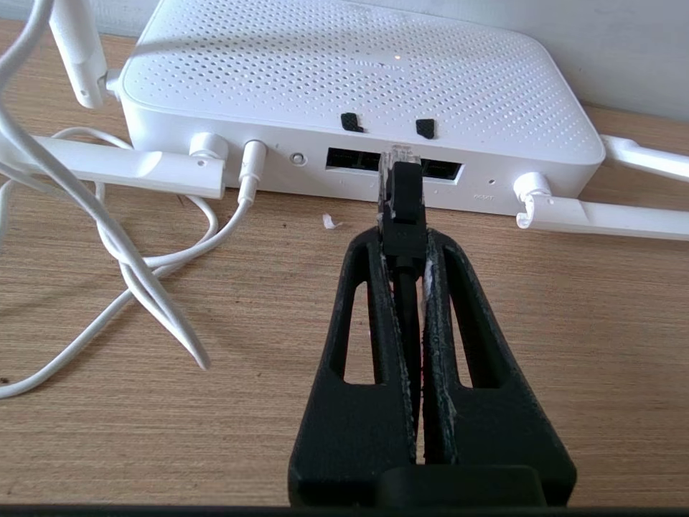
what depth is the point at 278,406 at
In cm, please. Use a full sentence. The depth of the point at 278,406 is 14.4 cm.
what depth is the point at 165,207 at
In cm, please. Use a full sentence. The depth of the point at 165,207 is 18.5 cm.
what depth is the router near 362,79 at
In cm, please. Use a full sentence. The depth of the router near 362,79 is 19.9 cm.
what depth is the point at 112,170 at
In cm, please. Use a full sentence. The depth of the point at 112,170 is 15.9 cm.
what depth is the point at 235,164 at
In cm, please. Use a full sentence. The depth of the point at 235,164 is 18.6 cm.
what depth is the point at 622,330 at
In cm, please. Use a full sentence. The depth of the point at 622,330 is 17.9 cm.
Which is closer to where the photo was taken from, the point at 152,322 or the point at 612,87? Use a full sentence. The point at 152,322 and the point at 612,87 differ in depth, and the closer of them is the point at 152,322.
